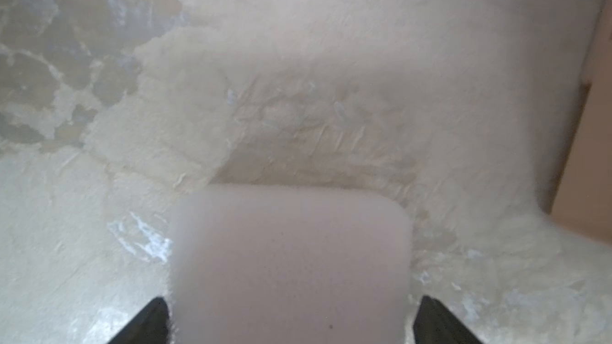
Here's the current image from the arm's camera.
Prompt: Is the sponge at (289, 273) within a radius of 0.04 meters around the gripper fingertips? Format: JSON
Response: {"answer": true}

